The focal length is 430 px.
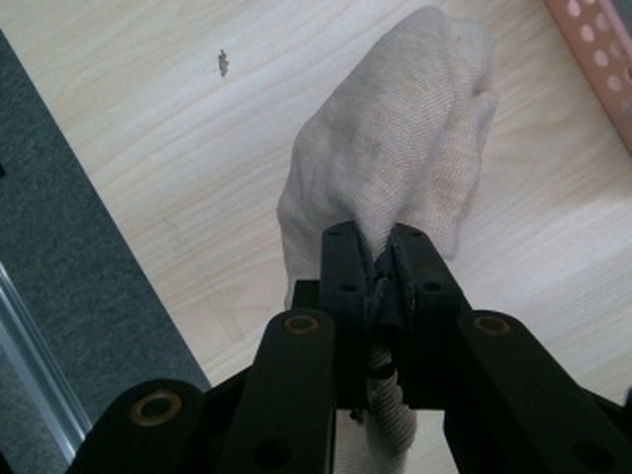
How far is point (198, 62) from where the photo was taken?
26.4cm

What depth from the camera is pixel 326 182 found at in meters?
0.118

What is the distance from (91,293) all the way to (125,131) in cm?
83.4

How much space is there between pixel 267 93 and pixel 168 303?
0.147 m

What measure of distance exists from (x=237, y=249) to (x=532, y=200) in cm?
18.2

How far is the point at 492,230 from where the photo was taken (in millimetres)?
254

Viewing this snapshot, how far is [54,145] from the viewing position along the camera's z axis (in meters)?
0.959

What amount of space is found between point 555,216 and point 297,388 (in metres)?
0.243

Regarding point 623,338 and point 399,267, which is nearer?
point 399,267

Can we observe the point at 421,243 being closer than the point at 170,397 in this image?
No

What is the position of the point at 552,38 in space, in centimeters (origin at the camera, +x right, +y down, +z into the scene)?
(13.7, -11.5, 24.1)

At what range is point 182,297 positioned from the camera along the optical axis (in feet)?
0.917

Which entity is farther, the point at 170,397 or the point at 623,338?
the point at 623,338

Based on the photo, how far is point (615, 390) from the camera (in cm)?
25.5

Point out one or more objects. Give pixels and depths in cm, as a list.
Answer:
- sock [399,139]: 10.3 cm

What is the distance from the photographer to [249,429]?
5.2 centimetres

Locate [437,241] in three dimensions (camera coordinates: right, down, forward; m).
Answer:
(0.036, 0.001, 0.127)

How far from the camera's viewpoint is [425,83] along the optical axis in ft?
0.345
